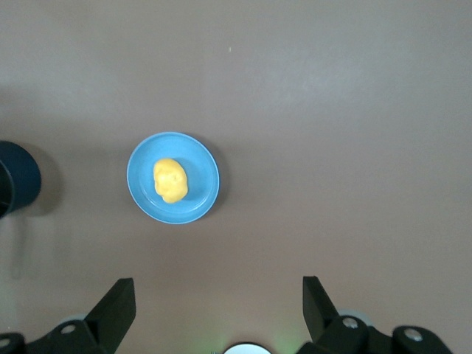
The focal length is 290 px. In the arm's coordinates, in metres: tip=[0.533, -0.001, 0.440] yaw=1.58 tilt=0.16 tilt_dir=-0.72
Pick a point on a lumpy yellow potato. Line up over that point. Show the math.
Lumpy yellow potato: at (171, 186)
Where the gripper would land: (252, 158)
Offset right in the picture ≈ -0.157 m
Offset up in the picture ≈ -0.048 m
Picture right, in the arm's axes = (cos(yaw), sin(yaw)) = (cos(1.58), sin(1.58)) = (-0.009, 1.000)
Picture up, in the arm's axes = (-sin(yaw), cos(yaw)) = (-1.000, -0.009)
Move = offset right * picture right + offset up * picture up = -0.157 * (-0.009, 1.000) + (-0.048) * (-1.000, -0.009) = (0.049, -0.157) m
Goal = tip + move = (0.533, -0.001) + (0.049, -0.157) = (0.582, -0.158) m
Distance to move = sqrt(0.049^2 + (-0.157)^2) = 0.164 m
Lined up to begin with (within 0.02 m)? 0.164 >= 0.02, so no
